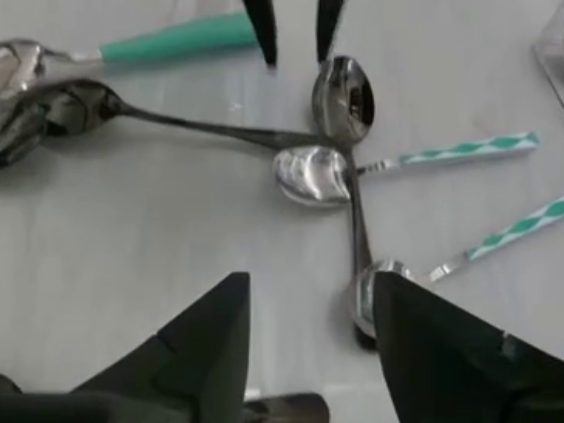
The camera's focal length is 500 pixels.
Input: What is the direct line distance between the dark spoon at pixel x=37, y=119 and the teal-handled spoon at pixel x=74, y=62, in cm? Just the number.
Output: 5.6
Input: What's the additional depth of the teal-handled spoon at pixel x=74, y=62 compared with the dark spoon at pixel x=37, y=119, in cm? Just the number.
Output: 3.9
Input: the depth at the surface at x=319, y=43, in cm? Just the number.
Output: 21.7
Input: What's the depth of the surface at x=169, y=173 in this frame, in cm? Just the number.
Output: 25.8
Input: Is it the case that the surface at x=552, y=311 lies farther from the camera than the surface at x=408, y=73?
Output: No.
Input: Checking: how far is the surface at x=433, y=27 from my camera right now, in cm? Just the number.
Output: 36.2
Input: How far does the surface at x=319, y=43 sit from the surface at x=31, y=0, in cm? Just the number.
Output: 19.8
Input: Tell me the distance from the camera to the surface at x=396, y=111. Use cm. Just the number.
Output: 31.2
